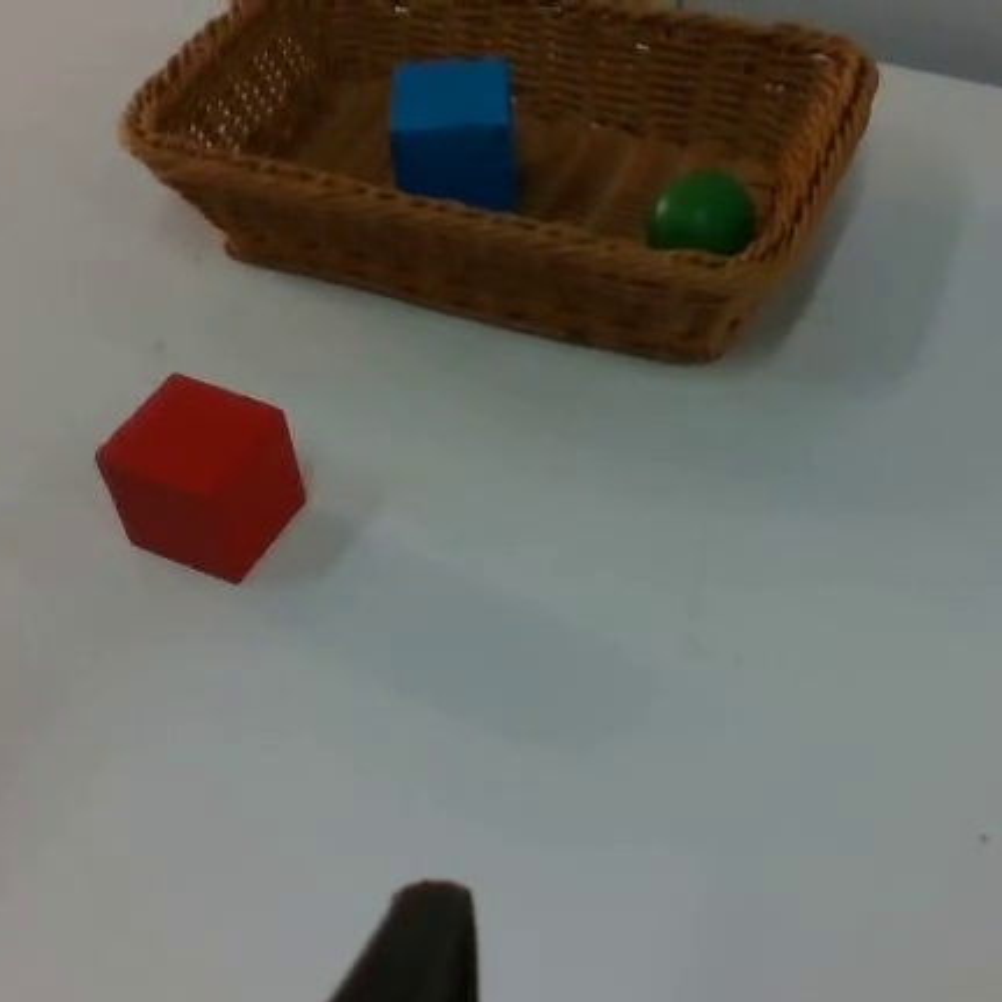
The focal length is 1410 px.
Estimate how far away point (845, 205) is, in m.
0.652
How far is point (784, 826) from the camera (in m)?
0.448
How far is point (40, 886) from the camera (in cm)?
44.6
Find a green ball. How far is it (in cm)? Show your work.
Pixel: (700, 210)
Endpoints: (653, 205), (759, 218)
Size in the image = sqrt((759 - 653)**2 + (218 - 205)**2) = 107 px
Actual size ~ 4.3 cm
Distance from the camera = focal length * actual size / size in the image = 1410 * 4.3 / 107 = 56.7 cm
